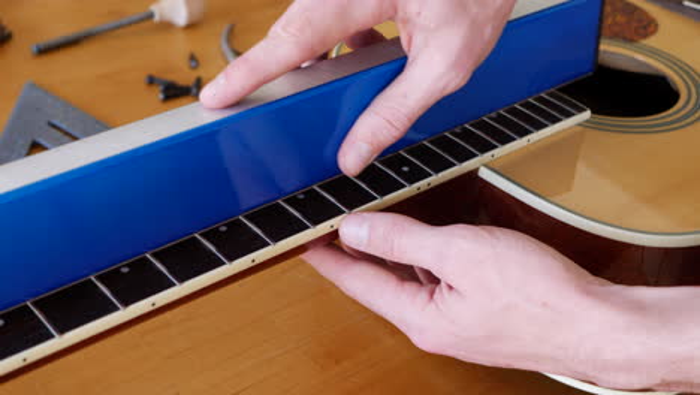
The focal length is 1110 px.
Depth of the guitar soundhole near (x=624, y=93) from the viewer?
Approximately 77.2 cm.
